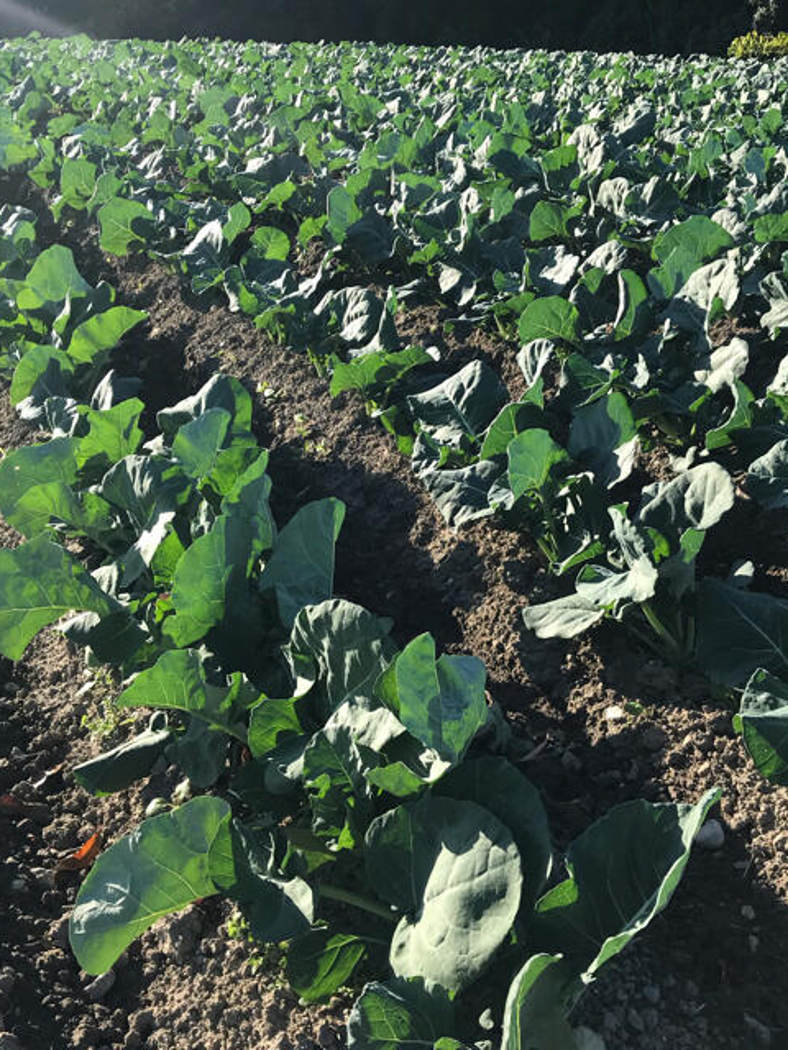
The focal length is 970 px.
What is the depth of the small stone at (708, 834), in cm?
212.0
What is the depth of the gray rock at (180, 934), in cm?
221.9
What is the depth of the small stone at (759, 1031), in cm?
178.3
